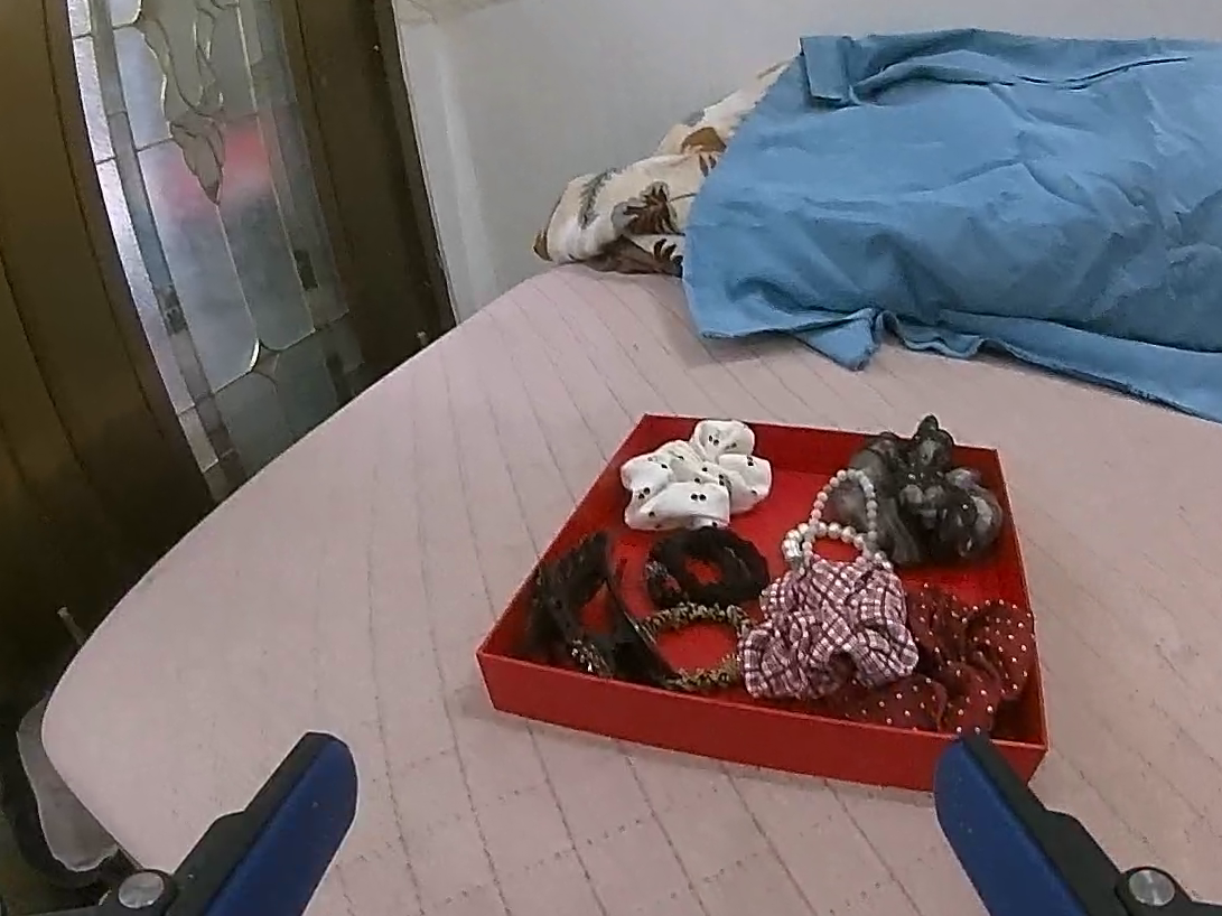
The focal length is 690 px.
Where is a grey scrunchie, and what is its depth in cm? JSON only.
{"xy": [930, 491], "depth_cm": 34.7}
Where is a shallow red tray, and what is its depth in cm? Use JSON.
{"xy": [745, 728], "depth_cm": 25.9}
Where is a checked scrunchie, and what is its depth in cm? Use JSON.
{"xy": [831, 631], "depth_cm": 25.0}
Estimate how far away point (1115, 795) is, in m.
0.231
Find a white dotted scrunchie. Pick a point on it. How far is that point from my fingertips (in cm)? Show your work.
Where the fingertips would meet: at (647, 722), depth: about 13.1 cm
White dotted scrunchie: at (697, 487), depth: about 38.3 cm
Forward = object depth - fingertip depth = 38.3 - 13.1 = 25.2 cm
Right of the fingertips: about 2.7 cm
Down from the fingertips: about -6.6 cm
Total distance = sqrt(forward^2 + right^2 + down^2) = sqrt(25.2^2 + 2.7^2 + (-6.6)^2) = 26.2 cm
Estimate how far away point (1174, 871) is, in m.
0.194
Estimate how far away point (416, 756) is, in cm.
29.1
